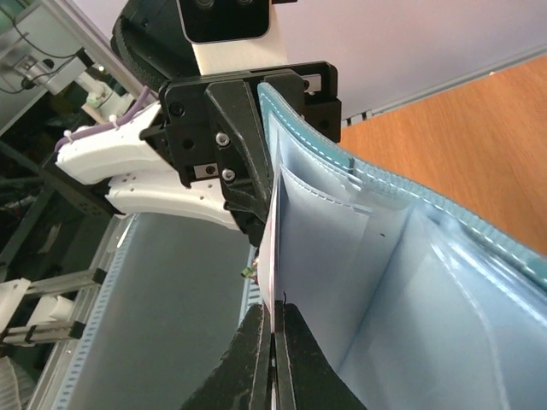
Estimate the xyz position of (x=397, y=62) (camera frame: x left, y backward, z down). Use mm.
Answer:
(-223, -587, -246)

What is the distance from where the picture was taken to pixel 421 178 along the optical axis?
463 mm

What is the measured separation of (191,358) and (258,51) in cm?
45.6

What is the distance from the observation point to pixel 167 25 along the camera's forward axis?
219 mm

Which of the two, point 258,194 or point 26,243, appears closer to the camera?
point 258,194

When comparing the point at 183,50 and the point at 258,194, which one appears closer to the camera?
the point at 258,194

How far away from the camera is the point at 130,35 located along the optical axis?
221 mm

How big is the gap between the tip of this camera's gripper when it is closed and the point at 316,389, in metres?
0.041

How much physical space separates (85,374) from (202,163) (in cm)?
57.8

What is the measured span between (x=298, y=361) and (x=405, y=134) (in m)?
0.523

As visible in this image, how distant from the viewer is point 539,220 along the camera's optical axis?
1.174 feet

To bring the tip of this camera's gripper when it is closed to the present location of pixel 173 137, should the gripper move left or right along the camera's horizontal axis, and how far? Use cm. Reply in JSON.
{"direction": "left", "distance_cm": 5.4}

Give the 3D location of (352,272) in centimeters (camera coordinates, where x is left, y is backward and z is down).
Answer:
(-2.6, -10.8, 2.3)

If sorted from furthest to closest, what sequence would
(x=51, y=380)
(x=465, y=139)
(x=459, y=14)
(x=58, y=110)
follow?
1. (x=58, y=110)
2. (x=51, y=380)
3. (x=459, y=14)
4. (x=465, y=139)

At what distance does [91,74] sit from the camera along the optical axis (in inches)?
47.89

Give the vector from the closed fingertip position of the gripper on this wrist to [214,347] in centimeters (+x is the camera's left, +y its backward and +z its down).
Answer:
(8.2, -38.3, 17.3)

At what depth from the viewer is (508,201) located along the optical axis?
1.269 feet

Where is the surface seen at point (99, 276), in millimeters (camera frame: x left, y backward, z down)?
(366, -712, 158)

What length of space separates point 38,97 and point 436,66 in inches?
33.19

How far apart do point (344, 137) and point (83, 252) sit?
258.8 cm

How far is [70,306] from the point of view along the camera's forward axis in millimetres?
724

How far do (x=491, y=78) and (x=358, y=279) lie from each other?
1.772 feet

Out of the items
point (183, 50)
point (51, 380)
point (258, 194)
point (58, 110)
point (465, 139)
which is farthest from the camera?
point (58, 110)

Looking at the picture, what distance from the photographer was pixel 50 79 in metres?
0.703

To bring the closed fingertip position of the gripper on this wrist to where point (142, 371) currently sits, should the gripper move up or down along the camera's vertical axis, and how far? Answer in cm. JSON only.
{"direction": "down", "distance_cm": 23.1}

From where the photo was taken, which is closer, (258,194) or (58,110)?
(258,194)

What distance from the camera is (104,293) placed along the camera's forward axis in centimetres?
68.7
